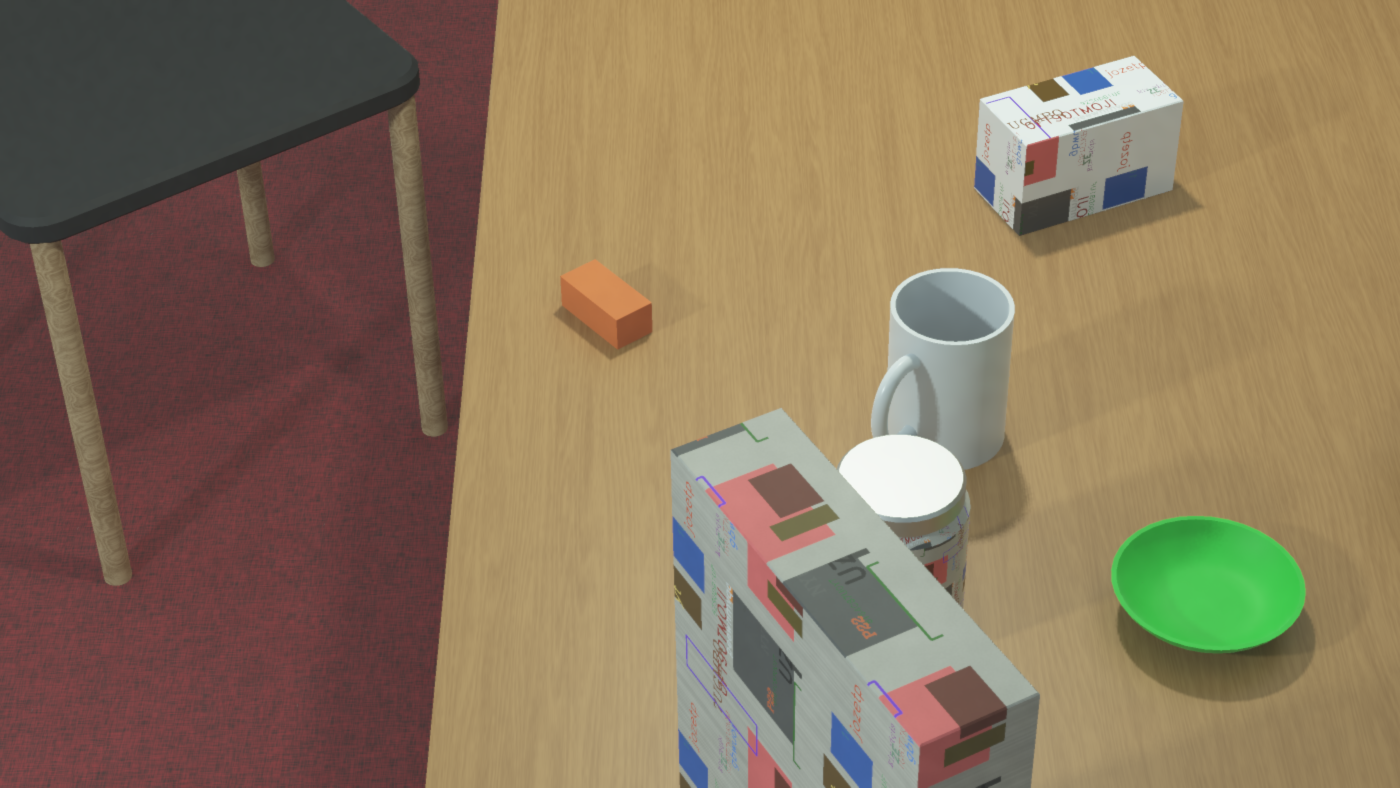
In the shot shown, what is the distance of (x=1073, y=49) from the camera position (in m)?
1.966

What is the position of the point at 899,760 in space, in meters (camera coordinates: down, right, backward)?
(0.144, 0.078, -1.026)

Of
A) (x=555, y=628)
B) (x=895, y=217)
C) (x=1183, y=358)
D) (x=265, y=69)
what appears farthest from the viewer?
(x=265, y=69)

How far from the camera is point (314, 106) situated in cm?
249.7

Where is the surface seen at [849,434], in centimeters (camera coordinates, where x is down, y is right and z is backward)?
(2.5, 9.3, -163.4)

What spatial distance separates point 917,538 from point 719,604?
292 millimetres

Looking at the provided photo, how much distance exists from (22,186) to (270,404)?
0.534 meters

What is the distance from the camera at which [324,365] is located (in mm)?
2925

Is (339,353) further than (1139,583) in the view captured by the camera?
Yes

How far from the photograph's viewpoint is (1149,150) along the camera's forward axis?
5.881 ft

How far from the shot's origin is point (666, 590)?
1.530 meters

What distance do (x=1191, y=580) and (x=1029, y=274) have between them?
0.306 m

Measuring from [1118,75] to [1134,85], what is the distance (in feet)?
0.052

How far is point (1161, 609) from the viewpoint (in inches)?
59.31

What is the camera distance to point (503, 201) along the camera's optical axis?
1828 mm

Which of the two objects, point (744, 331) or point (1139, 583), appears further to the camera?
point (744, 331)

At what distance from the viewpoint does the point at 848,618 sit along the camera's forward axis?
1057mm
